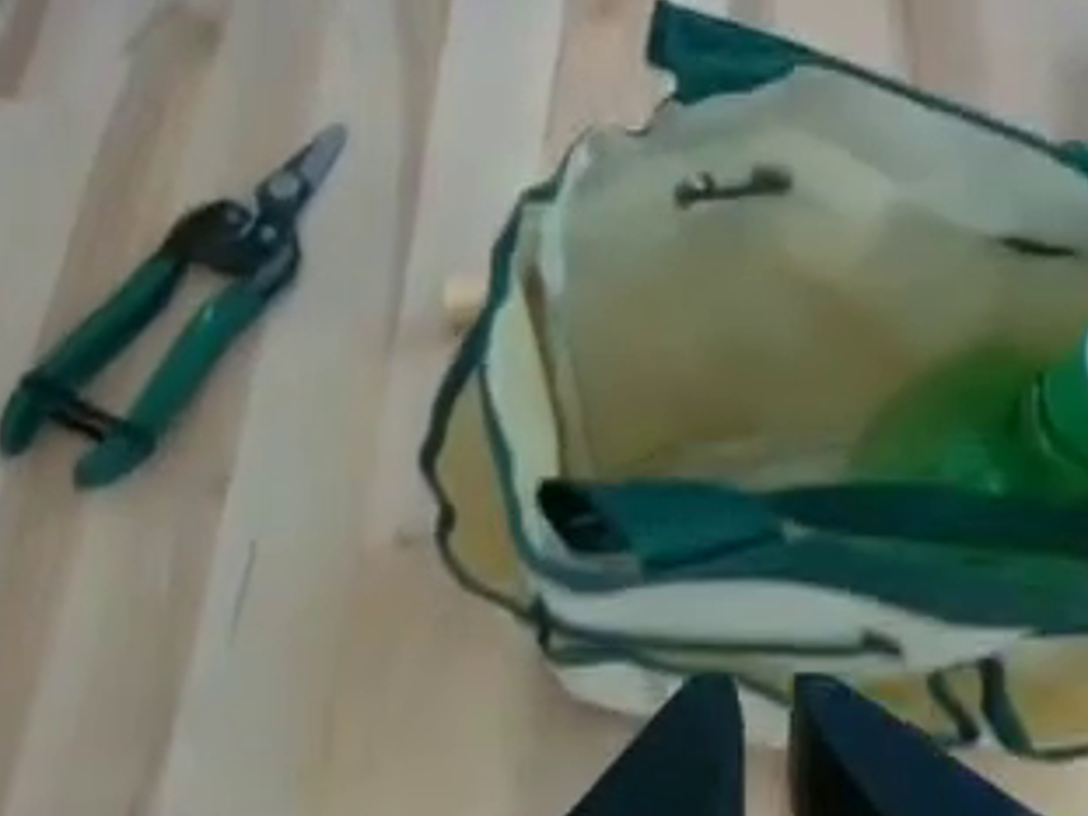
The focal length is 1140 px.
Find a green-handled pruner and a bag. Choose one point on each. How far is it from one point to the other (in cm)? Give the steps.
Green-handled pruner: pixel (229, 236), depth ~ 39.5 cm
Bag: pixel (764, 253), depth ~ 25.8 cm
Difference across the image ~ 18.1 cm
Depth difference = 39.5 - 25.8 = 13.7 cm
Total distance = sqrt(difference across the image**2 + depth difference**2) = sqrt(18.1**2 + 13.7**2) = 22.7 cm
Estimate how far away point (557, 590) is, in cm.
21.1
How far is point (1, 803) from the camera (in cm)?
31.9
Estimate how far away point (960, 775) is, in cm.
8.2
